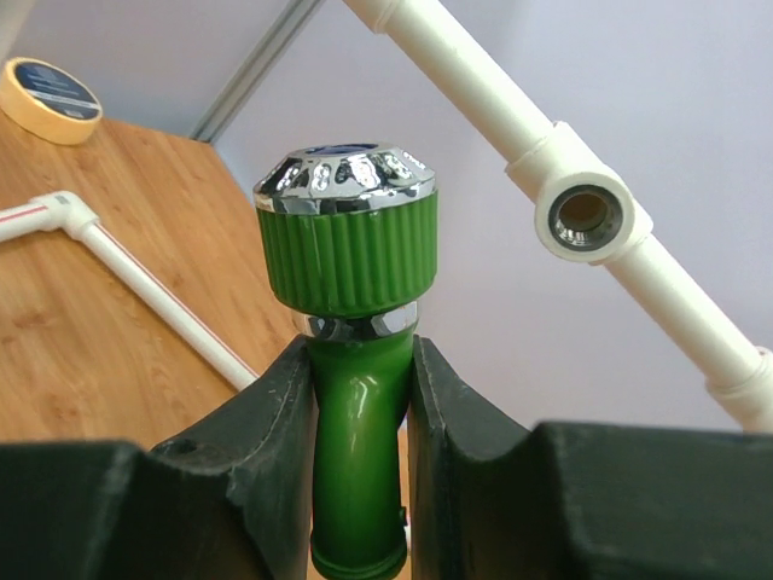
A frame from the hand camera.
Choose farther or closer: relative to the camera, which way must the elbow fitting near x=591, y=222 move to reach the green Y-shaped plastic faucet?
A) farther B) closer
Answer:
B
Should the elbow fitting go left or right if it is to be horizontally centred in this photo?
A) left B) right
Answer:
A
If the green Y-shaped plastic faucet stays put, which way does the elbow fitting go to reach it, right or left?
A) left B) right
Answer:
A
